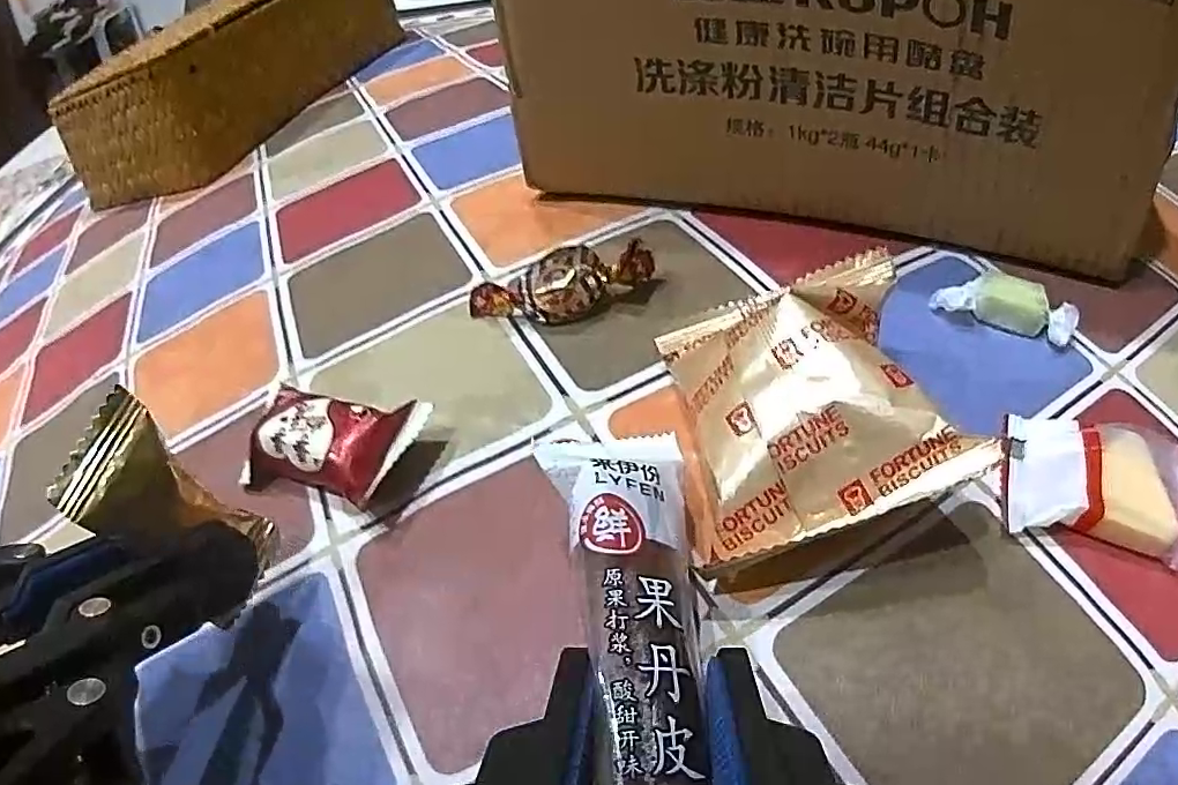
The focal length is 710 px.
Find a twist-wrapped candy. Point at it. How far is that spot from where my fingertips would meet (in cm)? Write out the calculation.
Where the fingertips would meet: at (658, 674), depth ≈ 12.9 cm
Twist-wrapped candy: at (567, 284), depth ≈ 20.2 cm
Ahead = object depth - fingertip depth = 20.2 - 12.9 = 7.3 cm
Right of the fingertips ≈ -2.6 cm
Down from the fingertips ≈ -9.3 cm
Distance = √(ahead² + right² + down²) = √(7.3² + (-2.6)² + (-9.3)²) = 12.1 cm
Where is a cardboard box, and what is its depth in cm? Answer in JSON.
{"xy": [914, 23], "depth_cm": 16.5}
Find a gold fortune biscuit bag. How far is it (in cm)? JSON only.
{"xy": [817, 435], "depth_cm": 14.1}
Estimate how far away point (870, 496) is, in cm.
13.7
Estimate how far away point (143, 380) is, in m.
0.225
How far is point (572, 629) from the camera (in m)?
0.151
